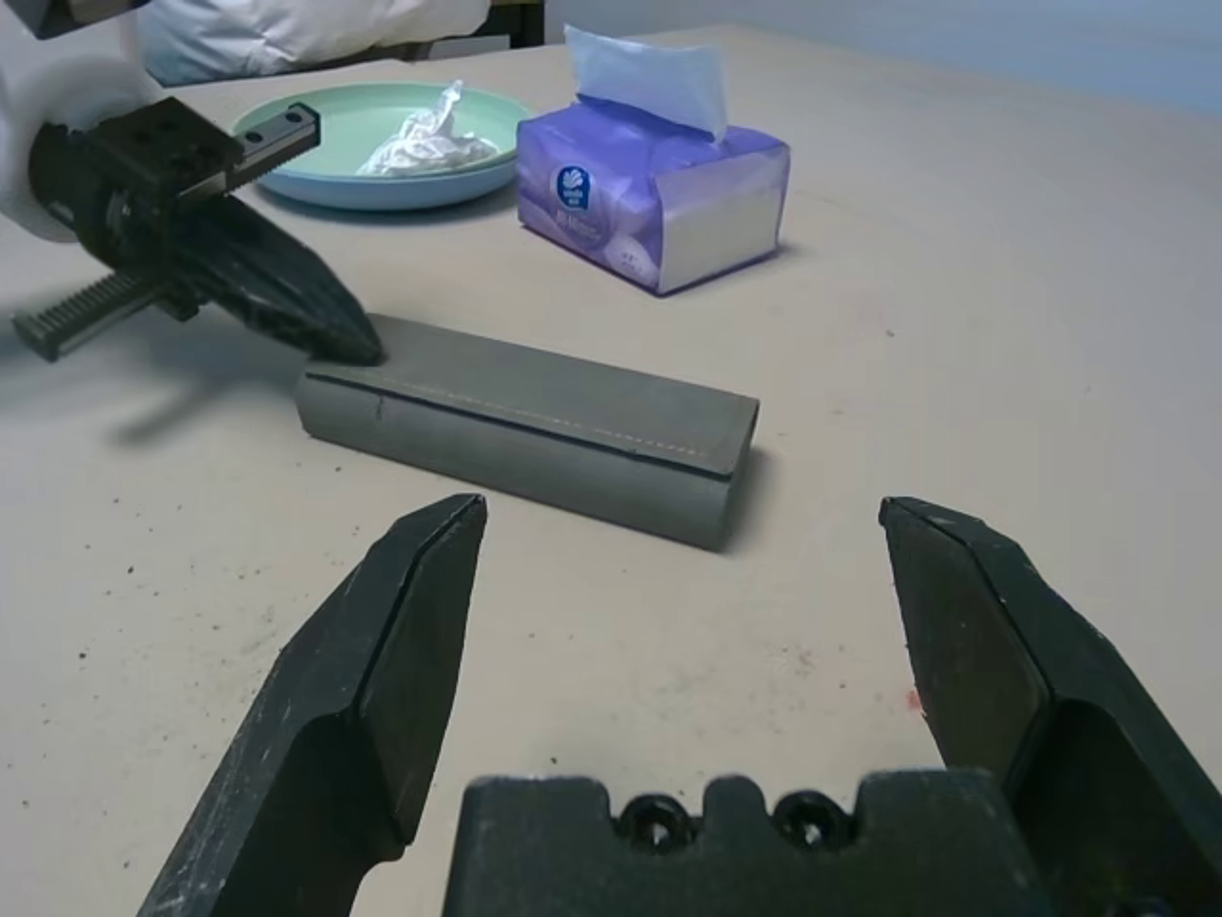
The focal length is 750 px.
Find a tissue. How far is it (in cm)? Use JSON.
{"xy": [638, 180], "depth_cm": 35.6}
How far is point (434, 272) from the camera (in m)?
0.376
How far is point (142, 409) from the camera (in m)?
0.268
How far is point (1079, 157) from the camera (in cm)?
65.2
